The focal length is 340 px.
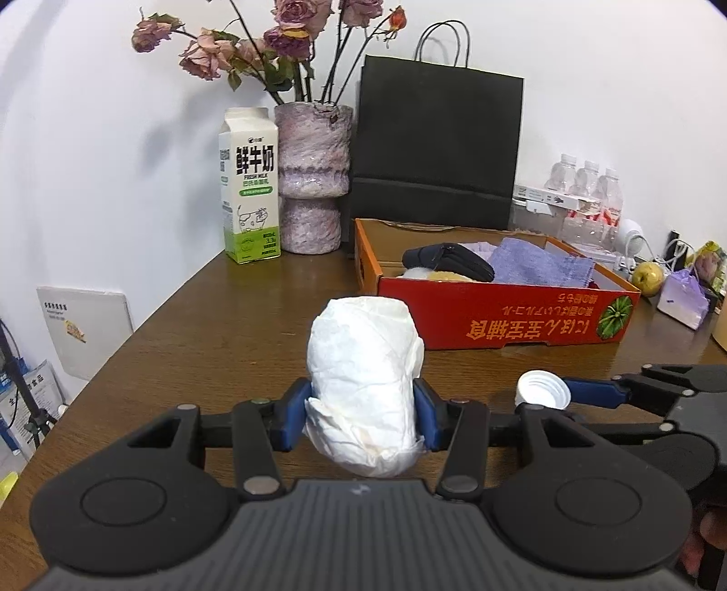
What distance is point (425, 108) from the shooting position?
0.435 metres

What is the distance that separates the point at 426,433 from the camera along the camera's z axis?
0.111 m

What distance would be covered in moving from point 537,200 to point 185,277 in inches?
27.81

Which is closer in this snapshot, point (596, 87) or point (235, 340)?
point (235, 340)

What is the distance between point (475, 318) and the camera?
0.290 metres

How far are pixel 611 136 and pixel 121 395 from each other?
88.9cm

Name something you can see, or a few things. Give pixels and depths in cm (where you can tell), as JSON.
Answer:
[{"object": "purple packet", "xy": [684, 300]}, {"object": "white crumpled paper wad", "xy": [366, 364], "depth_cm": 12.8}, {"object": "black paper bag", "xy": [436, 146], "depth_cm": 45.6}, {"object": "cap", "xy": [543, 394], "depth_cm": 20.4}, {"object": "milk carton", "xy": [250, 187], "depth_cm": 43.8}]

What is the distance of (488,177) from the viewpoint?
46.6 cm

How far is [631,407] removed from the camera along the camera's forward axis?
0.741ft

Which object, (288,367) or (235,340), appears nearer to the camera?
(288,367)

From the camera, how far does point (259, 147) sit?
1.382 ft

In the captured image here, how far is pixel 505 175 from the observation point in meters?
0.461

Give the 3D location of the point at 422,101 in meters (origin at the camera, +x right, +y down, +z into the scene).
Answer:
(0.089, -0.297, 0.430)

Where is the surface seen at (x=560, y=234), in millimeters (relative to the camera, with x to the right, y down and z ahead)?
(348, -119, 513)

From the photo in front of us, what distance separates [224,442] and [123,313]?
82.9 cm

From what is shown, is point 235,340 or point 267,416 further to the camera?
point 235,340

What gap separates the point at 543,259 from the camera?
1.201ft
